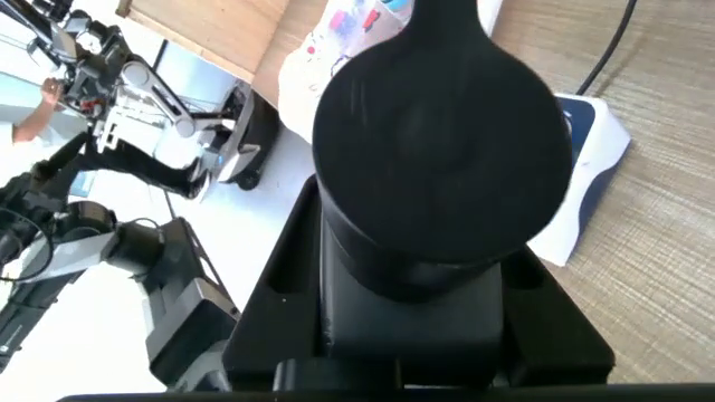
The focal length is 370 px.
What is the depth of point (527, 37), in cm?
34.9
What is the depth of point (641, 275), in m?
0.24
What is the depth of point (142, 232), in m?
0.61
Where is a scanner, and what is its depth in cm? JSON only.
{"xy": [591, 168], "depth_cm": 23.9}
